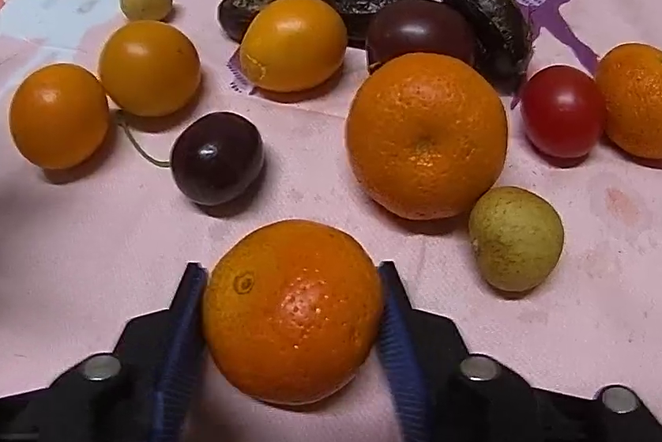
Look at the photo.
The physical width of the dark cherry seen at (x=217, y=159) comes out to 2.9 cm.
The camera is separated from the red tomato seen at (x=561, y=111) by 13.6 cm.
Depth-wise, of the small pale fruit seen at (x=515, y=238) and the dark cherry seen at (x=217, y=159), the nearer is the small pale fruit.
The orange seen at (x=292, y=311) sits 9.4 cm from the camera.
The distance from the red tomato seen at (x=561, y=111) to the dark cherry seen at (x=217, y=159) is 10.6 cm.
